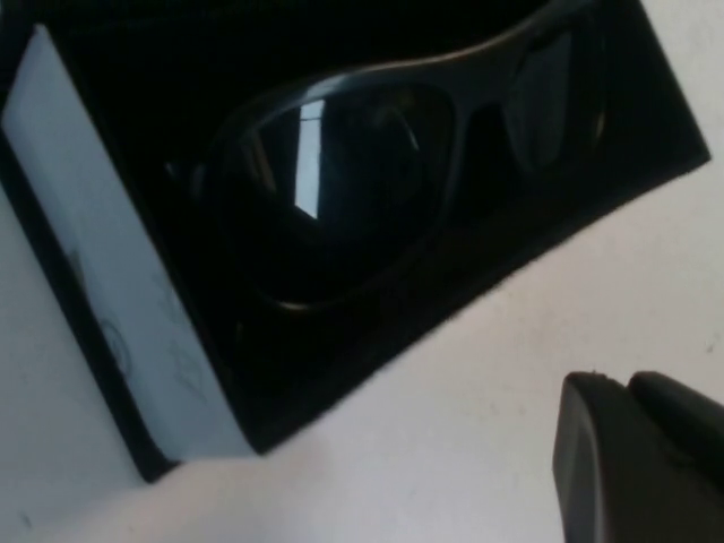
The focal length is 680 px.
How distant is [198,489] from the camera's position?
0.128 metres

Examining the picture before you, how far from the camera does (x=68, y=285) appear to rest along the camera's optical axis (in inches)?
4.86

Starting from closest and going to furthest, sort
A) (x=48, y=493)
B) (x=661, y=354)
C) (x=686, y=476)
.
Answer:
(x=686, y=476), (x=48, y=493), (x=661, y=354)

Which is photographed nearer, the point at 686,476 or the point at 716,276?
the point at 686,476

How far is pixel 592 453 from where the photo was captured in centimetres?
9.6

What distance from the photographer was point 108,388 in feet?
0.404

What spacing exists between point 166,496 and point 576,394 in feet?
0.243

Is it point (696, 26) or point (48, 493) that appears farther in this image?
point (696, 26)

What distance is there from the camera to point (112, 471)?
0.121m

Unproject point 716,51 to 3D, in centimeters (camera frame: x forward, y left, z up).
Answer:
(28.8, -15.0, 9.6)

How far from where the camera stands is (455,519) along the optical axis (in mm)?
156

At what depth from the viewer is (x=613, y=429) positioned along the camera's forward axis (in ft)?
0.293

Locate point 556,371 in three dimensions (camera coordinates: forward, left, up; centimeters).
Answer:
(18.5, -5.3, -2.5)

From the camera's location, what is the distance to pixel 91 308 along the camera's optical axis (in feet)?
0.407

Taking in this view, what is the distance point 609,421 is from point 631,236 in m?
0.141

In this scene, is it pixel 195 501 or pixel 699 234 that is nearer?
pixel 195 501

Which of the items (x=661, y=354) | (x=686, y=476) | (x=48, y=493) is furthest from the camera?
(x=661, y=354)

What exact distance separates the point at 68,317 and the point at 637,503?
0.319 ft

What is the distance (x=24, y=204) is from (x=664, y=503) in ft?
0.365

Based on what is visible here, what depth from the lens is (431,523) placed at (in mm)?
153

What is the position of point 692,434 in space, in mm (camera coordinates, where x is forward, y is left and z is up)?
(92, -45, -21)

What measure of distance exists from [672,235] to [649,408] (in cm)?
15.2

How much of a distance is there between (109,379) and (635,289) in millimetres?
159
